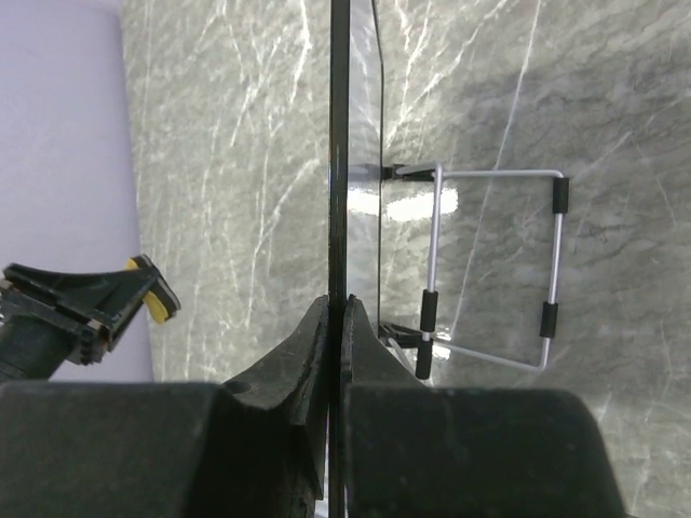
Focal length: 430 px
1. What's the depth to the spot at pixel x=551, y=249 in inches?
12.5 inches
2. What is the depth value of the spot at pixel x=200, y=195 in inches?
24.7 inches
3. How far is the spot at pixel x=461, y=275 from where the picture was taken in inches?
14.4 inches
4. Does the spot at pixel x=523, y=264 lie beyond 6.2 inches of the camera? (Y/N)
Y
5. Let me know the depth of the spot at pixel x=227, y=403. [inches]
1.6 inches
